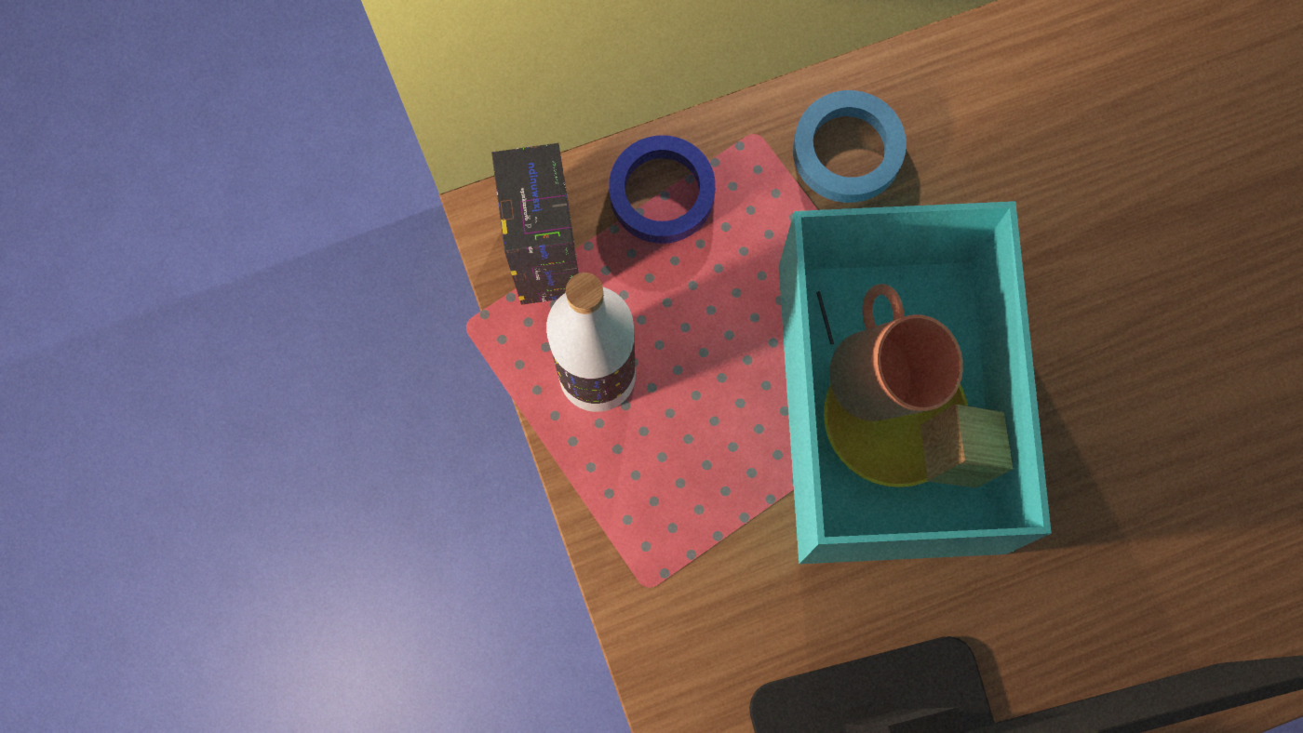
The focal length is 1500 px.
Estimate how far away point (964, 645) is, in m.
1.424
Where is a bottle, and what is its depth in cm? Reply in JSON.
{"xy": [592, 344], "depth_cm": 127.5}
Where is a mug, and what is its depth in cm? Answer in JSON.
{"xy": [906, 363], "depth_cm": 144.7}
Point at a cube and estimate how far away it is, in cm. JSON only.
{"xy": [966, 446], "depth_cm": 135.0}
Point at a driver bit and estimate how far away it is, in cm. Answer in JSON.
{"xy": [825, 317], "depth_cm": 150.0}
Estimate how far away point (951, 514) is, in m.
1.458
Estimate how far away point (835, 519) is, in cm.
145.7
